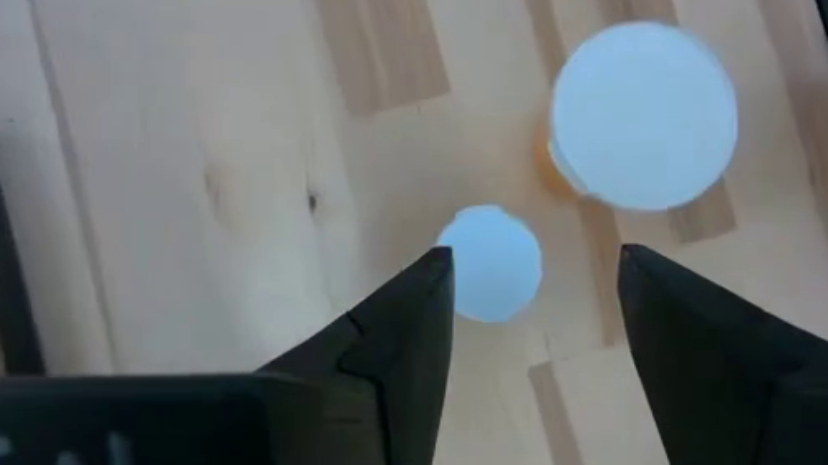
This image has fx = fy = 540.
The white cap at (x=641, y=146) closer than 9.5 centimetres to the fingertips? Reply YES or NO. YES
